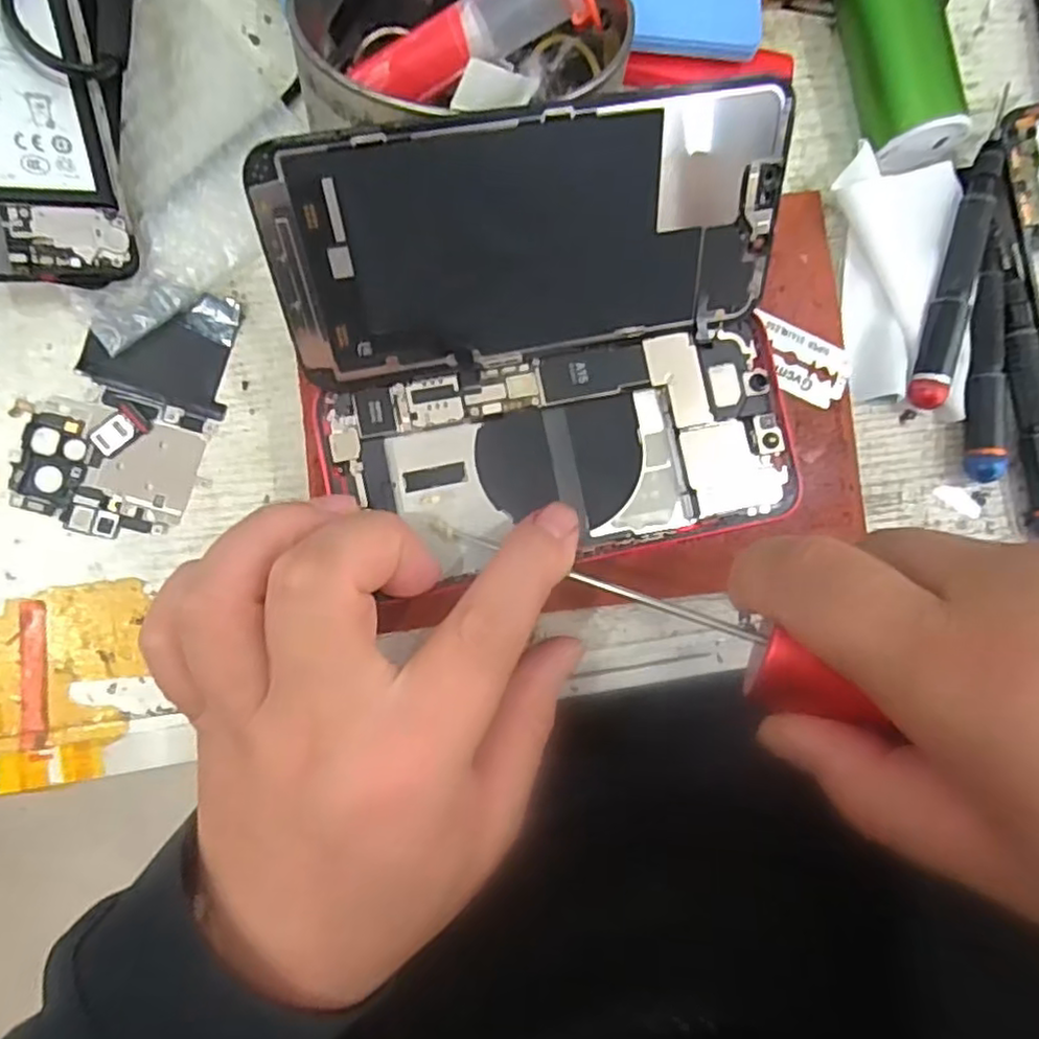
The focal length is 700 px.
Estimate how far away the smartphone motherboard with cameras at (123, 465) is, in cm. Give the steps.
Edge pixels: (10, 463), (202, 463)
Real span across the line of sight ~ 6.5 cm
Apparent span = 202 - 10 = 192 px
Distance from the camera = focal length * real span / apparent span = 700 * 6.5 / 192 = 23.7 cm
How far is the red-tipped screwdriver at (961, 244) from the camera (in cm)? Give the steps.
Edge pixels: (1000, 113), (925, 411)
Real span across the line of sight ~ 11.9 cm
Apparent span = sqrt((1000 - 925)**2 + (411 - 113)**2) = 307 px
Distance from the camera = focal length * real span / apparent span = 700 * 11.9 / 307 = 27.1 cm
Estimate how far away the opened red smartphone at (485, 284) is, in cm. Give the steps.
Edge pixels: (243, 179), (783, 179)
Real span across the line of sight ~ 15.8 cm
Apparent span = 783 - 243 = 540 px
Distance from the camera = focal length * real span / apparent span = 700 * 15.8 / 540 = 20.5 cm
